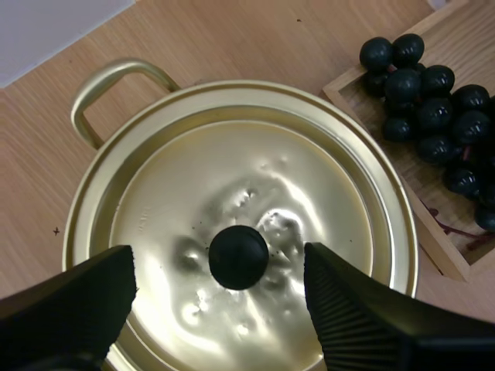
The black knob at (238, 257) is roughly 2.5 centimeters across.
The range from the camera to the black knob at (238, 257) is 12.1 centimeters.
